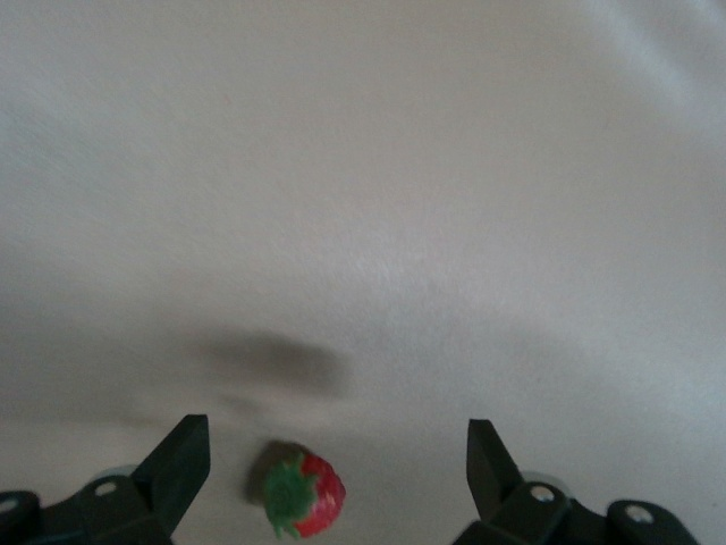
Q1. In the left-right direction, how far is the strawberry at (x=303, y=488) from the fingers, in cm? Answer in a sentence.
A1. With respect to the gripper tips, the lateral displacement of the strawberry at (x=303, y=488) is 1.5 cm to the left.

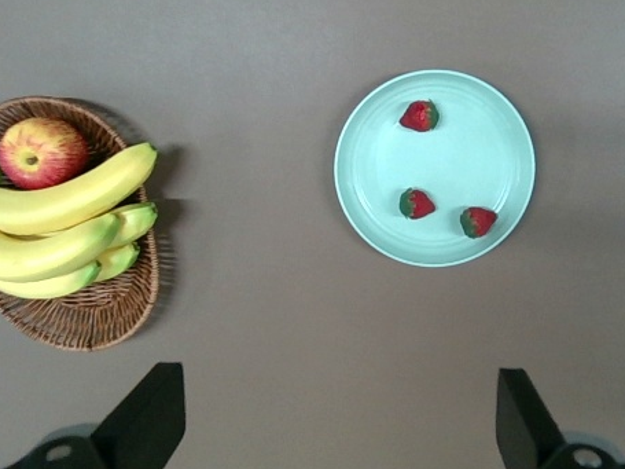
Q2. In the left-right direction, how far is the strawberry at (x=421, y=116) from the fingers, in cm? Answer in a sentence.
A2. With respect to the gripper tips, the lateral displacement of the strawberry at (x=421, y=116) is 5.4 cm to the right.

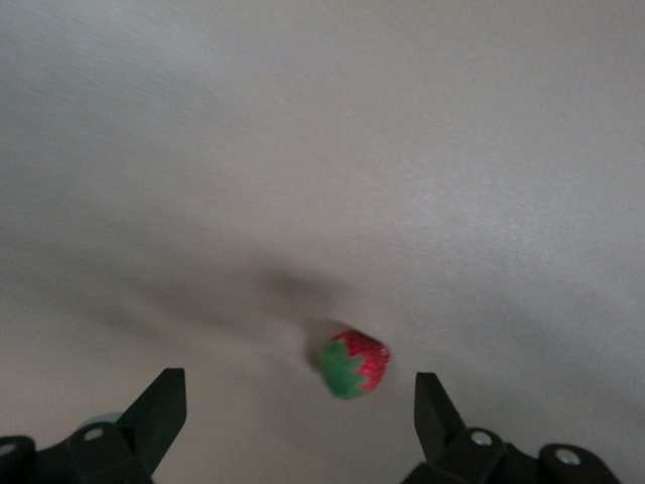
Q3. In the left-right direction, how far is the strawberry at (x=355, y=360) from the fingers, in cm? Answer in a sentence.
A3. With respect to the gripper tips, the lateral displacement of the strawberry at (x=355, y=360) is 2.5 cm to the right.

